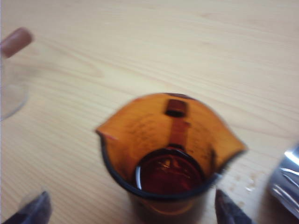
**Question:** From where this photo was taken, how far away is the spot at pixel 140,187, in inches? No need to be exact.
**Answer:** Somewhere near 6in.

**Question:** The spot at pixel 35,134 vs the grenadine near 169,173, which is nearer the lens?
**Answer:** The grenadine near 169,173 is closer.

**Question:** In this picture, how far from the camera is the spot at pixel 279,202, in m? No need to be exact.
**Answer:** Roughly 0.13m.

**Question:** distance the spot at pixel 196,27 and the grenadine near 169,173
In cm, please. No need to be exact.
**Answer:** Close to 23cm.

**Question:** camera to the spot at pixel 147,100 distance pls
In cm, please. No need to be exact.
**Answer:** It's 12cm away.

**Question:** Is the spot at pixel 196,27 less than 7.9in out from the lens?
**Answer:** No

